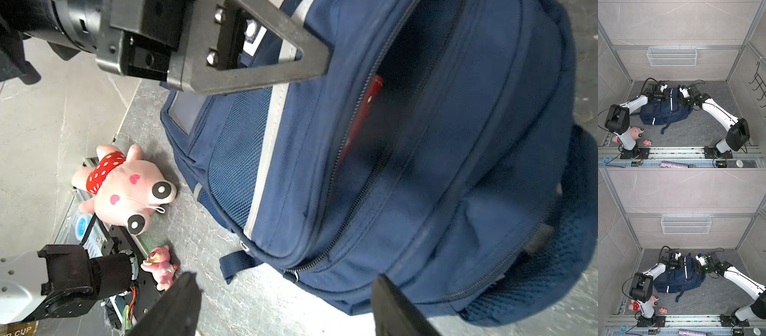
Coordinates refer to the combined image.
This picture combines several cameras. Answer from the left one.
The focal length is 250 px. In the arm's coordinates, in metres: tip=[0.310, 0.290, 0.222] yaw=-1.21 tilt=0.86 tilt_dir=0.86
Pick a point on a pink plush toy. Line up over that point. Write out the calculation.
Pink plush toy: at (126, 185)
Spot straight below the gripper: (339, 254)
Error right in the image ~ -0.358 m
Error up in the image ~ 0.065 m
Image right, in the arm's axes = (cos(yaw), sin(yaw)) = (cos(-1.21), sin(-1.21)) = (0.353, -0.936)
Image up, in the arm's axes = (-sin(yaw), cos(yaw)) = (0.936, 0.353)
Move = error right * image right + error up * image up = -0.358 * (0.353, -0.936) + 0.065 * (0.936, 0.353) = (-0.066, 0.358) m
New position = tip + move = (0.310, 0.290) + (-0.066, 0.358) = (0.244, 0.648) m
Distance to move = sqrt((-0.066)**2 + 0.358**2) = 0.364 m
Lined up before the move (within 0.02 m)? 0.364 >= 0.02, so no
